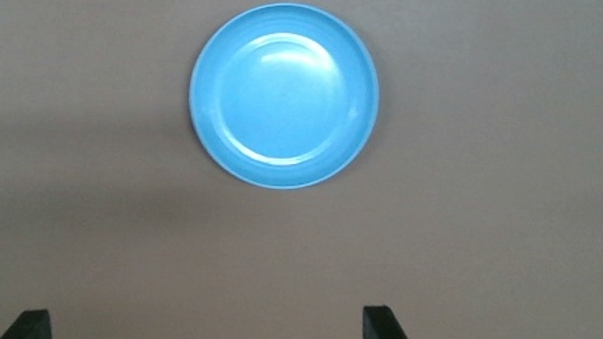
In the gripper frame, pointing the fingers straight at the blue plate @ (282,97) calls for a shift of 5.7 cm right and 3.9 cm up.
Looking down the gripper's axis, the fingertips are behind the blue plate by 41.8 cm.
